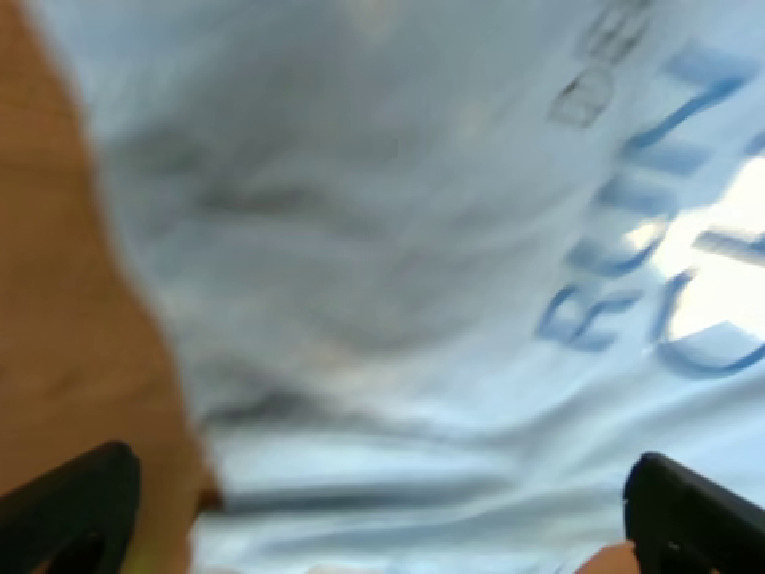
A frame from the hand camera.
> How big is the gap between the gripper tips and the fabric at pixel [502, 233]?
112 millimeters.
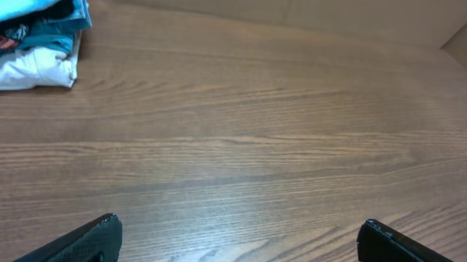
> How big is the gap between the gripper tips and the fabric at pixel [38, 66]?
377 millimeters.
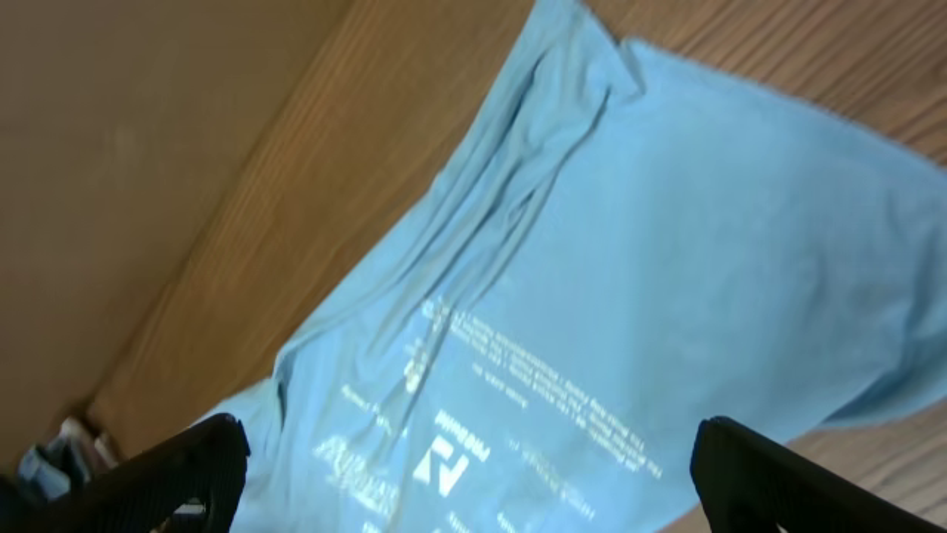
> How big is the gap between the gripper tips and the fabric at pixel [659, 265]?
282 millimeters.
